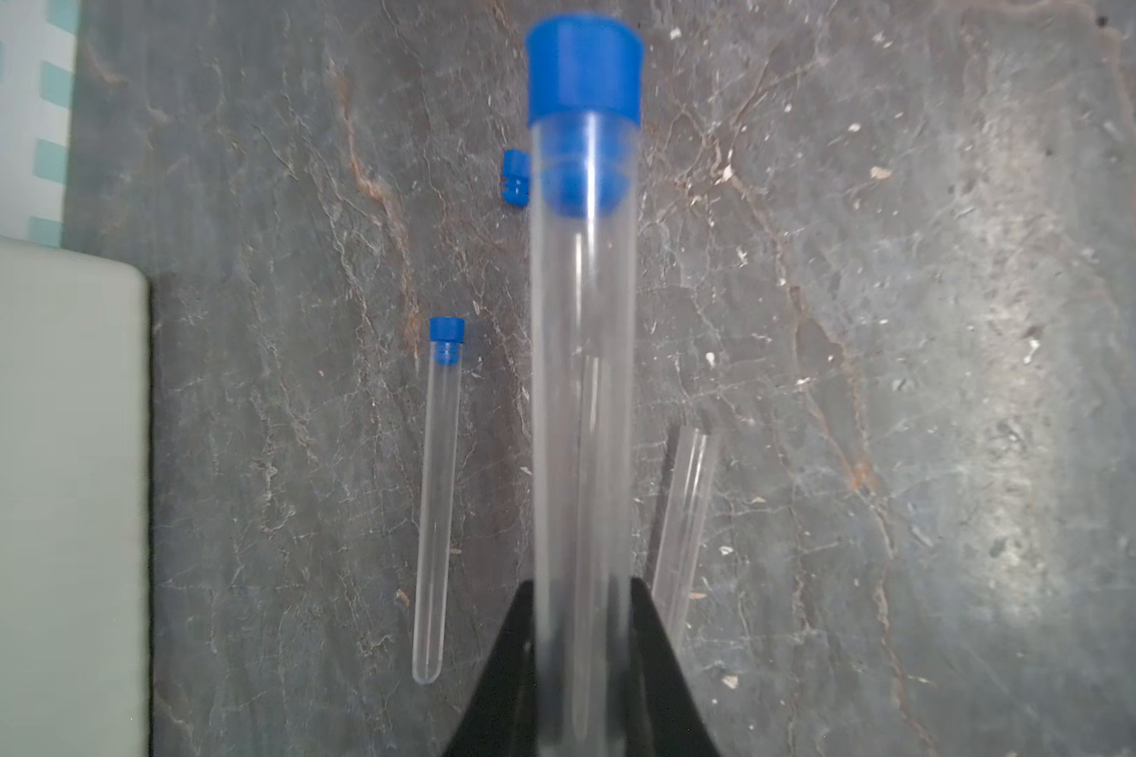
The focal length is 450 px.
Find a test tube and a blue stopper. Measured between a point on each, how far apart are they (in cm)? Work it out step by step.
Test tube: pixel (445, 325), depth ≈ 21.0 cm
Blue stopper: pixel (516, 166), depth ≈ 20.3 cm
Gap in the image plane ≈ 7.5 cm
Depth gap = 21.0 − 20.3 = 0.7 cm
Total distance = √(gap in the image plane² + depth gap²) = √(7.5² + 0.7²) = 7.5 cm
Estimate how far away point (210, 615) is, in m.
0.269
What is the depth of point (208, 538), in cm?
27.3
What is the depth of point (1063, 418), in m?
0.146
